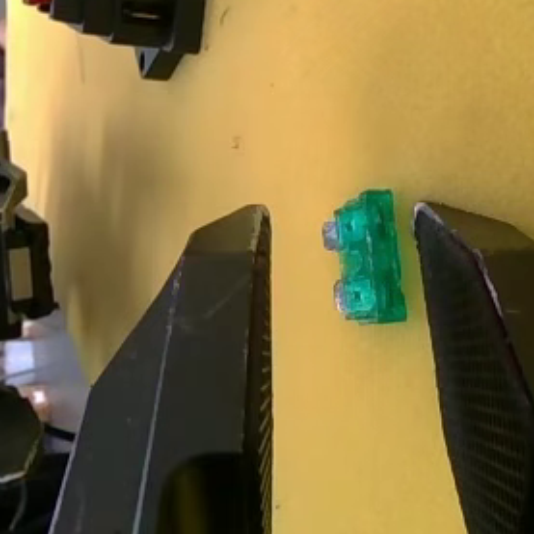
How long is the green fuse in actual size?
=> 18 mm
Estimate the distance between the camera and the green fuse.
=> 108 mm
